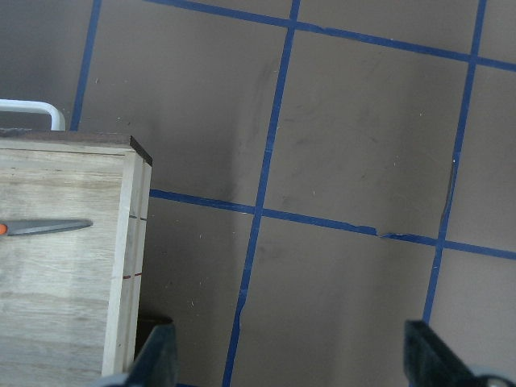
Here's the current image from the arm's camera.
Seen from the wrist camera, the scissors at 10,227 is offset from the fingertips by twenty-five centimetres left.
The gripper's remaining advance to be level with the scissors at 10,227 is nineteen centimetres.
